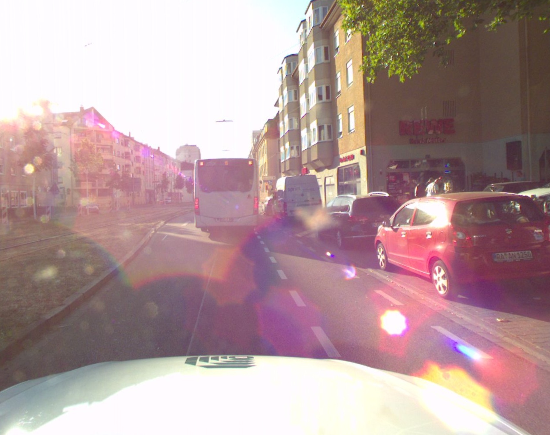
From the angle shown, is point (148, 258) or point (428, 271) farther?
point (148, 258)

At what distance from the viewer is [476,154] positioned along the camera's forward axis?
24.9 metres

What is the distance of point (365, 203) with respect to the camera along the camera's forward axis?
43.9 ft

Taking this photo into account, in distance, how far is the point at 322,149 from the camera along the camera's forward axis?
30750mm

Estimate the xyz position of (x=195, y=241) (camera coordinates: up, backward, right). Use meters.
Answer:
(-0.85, -14.78, -2.91)

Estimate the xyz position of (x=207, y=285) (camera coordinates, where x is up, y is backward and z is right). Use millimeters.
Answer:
(-1191, -7520, -1246)

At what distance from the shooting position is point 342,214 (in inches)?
458

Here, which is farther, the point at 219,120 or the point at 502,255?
the point at 219,120

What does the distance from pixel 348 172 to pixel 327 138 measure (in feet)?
9.15

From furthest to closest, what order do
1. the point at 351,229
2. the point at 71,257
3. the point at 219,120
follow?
the point at 219,120 > the point at 351,229 > the point at 71,257

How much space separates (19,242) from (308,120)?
80.0 ft

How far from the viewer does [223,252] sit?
11981 mm

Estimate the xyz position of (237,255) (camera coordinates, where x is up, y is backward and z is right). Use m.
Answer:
(-1.00, -11.34, -1.09)

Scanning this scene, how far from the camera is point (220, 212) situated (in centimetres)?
1613

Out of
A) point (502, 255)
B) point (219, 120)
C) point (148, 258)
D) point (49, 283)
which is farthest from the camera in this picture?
point (219, 120)

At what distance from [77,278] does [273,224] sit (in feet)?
56.1

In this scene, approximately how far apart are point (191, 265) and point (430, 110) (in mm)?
19427

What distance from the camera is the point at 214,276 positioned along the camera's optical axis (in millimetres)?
8202

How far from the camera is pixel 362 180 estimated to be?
24.9 meters

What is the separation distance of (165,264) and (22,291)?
3.68 meters

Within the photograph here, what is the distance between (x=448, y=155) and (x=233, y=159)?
45.8ft

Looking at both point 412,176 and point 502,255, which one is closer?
point 502,255

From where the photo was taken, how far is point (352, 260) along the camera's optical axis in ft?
34.0
